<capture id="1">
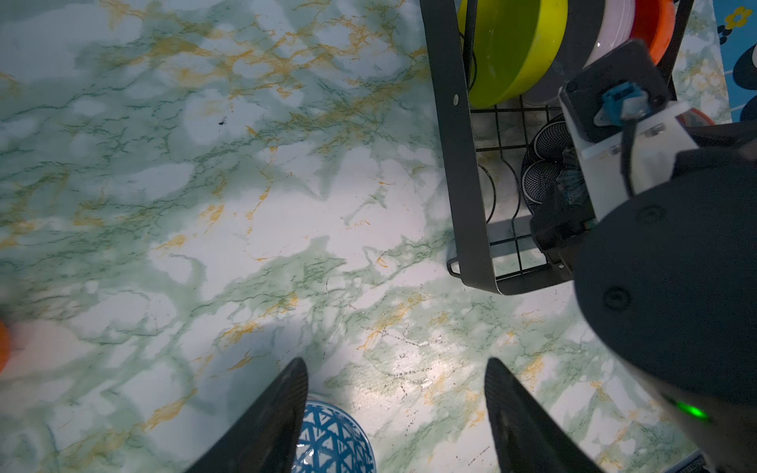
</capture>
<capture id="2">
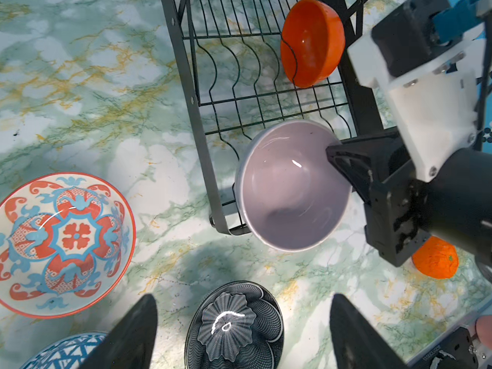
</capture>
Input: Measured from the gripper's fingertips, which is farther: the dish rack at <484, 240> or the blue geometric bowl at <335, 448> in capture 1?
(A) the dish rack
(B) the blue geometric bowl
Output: B
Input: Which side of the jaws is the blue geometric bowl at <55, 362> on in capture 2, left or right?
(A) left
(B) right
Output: A
